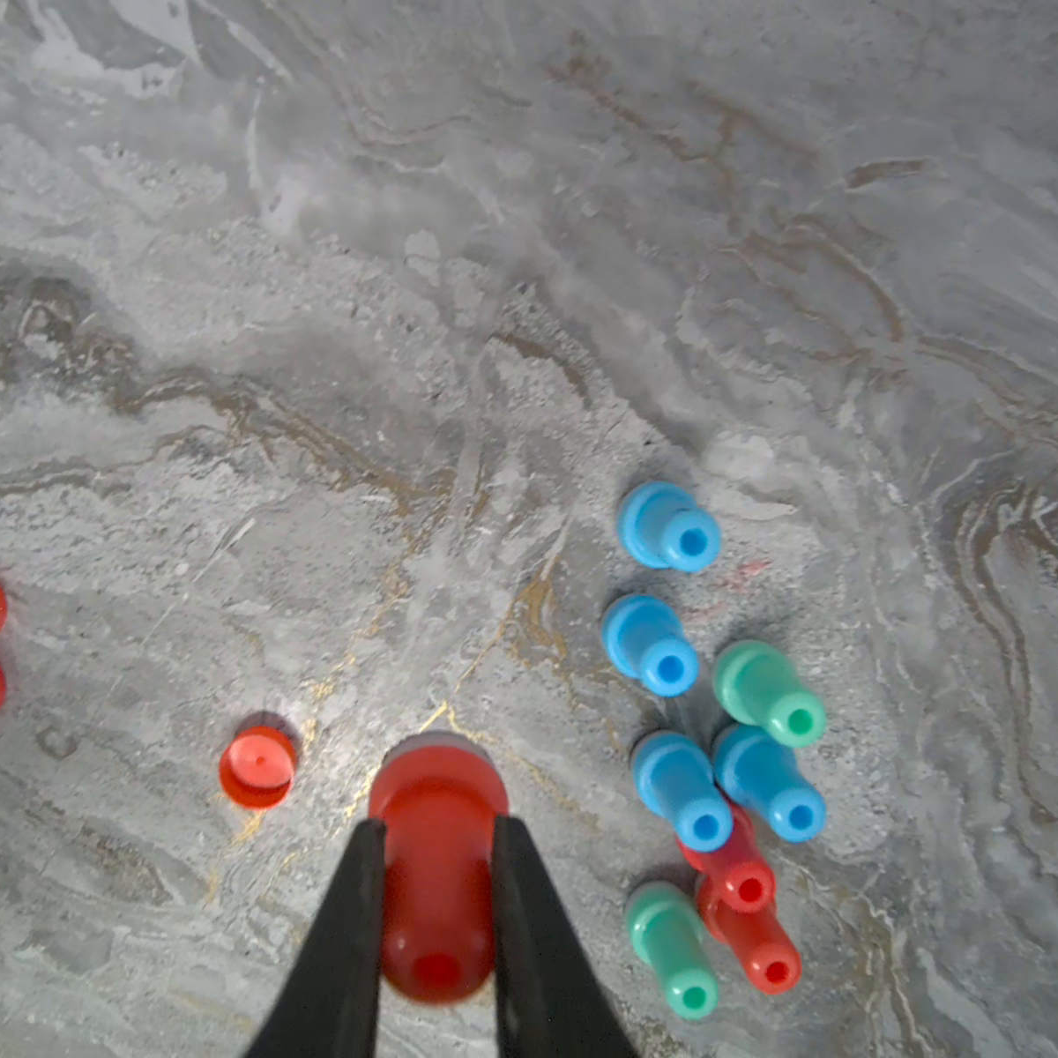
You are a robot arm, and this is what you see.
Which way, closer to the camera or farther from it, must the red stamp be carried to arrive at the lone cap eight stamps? farther
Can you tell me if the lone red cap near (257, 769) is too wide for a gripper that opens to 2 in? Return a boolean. false
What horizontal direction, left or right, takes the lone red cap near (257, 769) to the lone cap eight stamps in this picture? right
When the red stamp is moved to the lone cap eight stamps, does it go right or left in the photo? right
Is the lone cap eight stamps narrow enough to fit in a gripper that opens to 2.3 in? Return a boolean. true
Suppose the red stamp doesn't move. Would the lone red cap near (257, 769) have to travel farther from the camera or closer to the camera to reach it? closer
